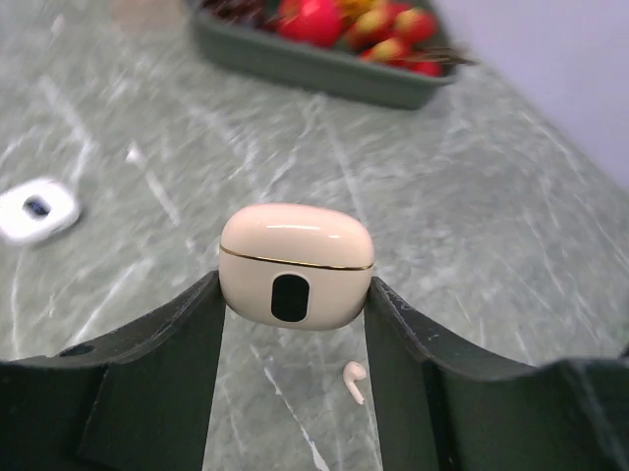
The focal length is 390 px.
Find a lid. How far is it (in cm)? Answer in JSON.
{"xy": [321, 237], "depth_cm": 12.7}
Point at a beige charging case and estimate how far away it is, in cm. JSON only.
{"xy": [296, 262], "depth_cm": 12.7}
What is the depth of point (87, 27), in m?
0.42
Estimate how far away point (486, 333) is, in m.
0.36
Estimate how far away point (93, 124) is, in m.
0.36
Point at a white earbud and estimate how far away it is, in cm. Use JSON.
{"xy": [355, 372], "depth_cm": 29.6}
